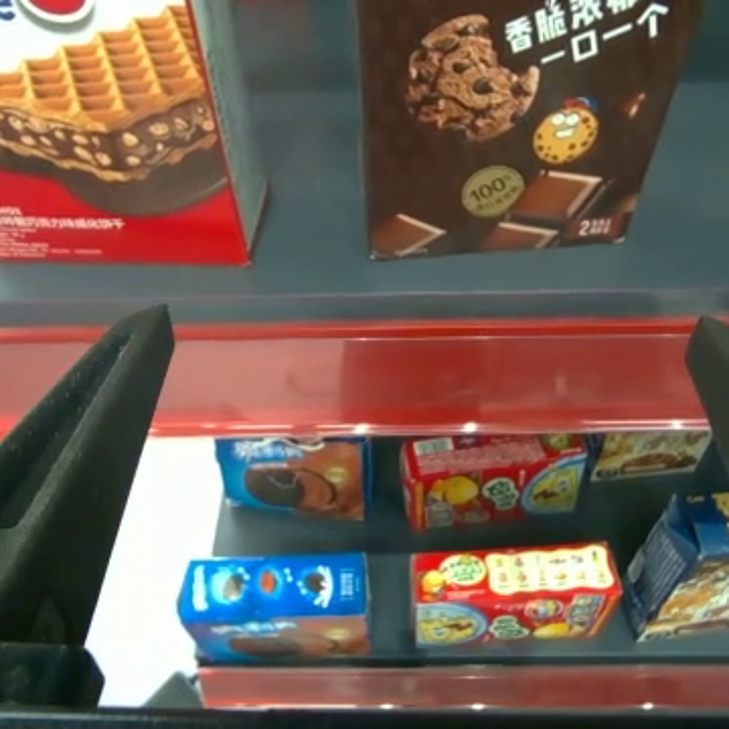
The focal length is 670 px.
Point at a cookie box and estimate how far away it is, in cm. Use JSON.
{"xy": [519, 114], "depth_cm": 17.3}
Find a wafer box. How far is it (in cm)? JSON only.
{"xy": [73, 124], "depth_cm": 18.3}
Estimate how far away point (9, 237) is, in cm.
21.6
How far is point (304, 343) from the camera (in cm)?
20.4
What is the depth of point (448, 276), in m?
0.210
